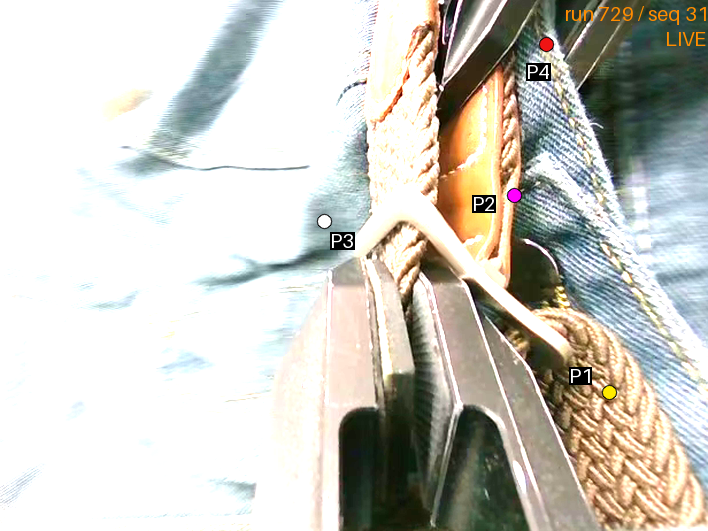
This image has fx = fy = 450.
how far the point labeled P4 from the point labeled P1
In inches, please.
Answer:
Best guess: 2.5 in.
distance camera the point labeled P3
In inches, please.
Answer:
Maybe 6.2 in.
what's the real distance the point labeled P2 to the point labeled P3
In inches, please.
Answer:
The distance is about 3.2 in.
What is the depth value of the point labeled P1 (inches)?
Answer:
About 3.0 in from the camera.
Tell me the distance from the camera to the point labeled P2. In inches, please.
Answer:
I'd estimate 3.3 in.
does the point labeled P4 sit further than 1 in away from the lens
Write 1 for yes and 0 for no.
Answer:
1
